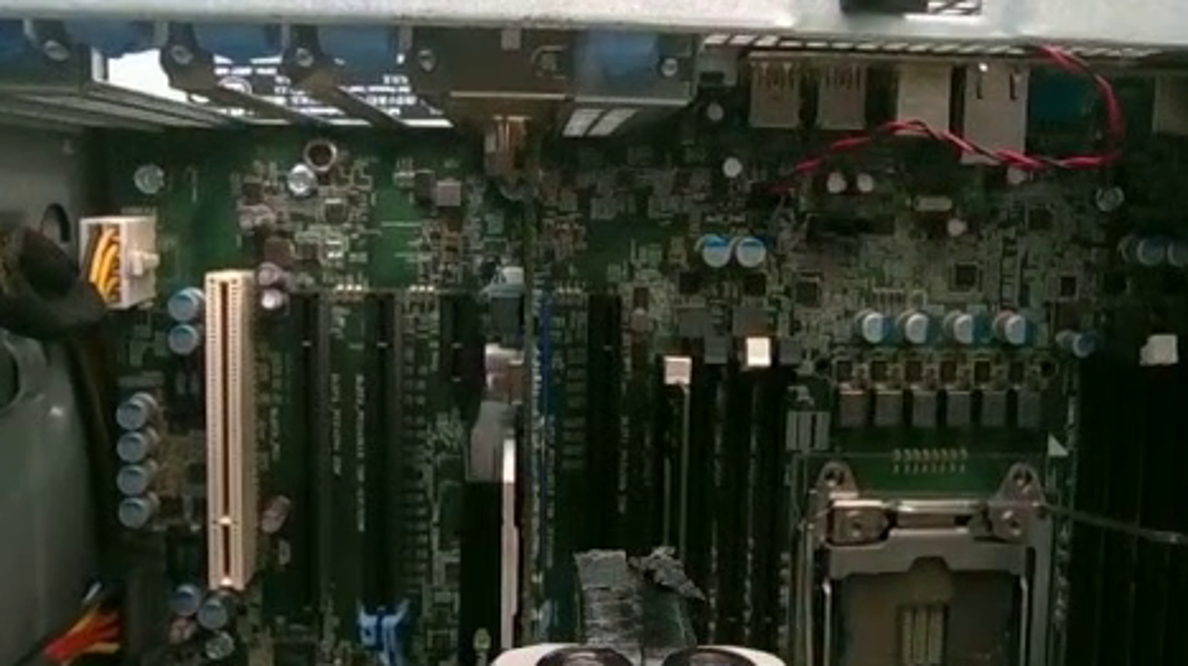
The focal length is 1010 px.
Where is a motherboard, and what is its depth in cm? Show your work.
Position in the image: (421, 377)
Opposite edges: (119, 425), (1079, 383)
Span in pixels = sqrt((1079 - 119)^2 + (425 - 383)^2) = 961 px
Real span ≈ 27.2 cm
Distance = focal length * real span / span in pixels = 1010 * 27.2 / 961 = 28.6 cm
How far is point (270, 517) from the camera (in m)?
0.272
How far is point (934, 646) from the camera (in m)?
0.292
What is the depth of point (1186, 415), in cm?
29.1
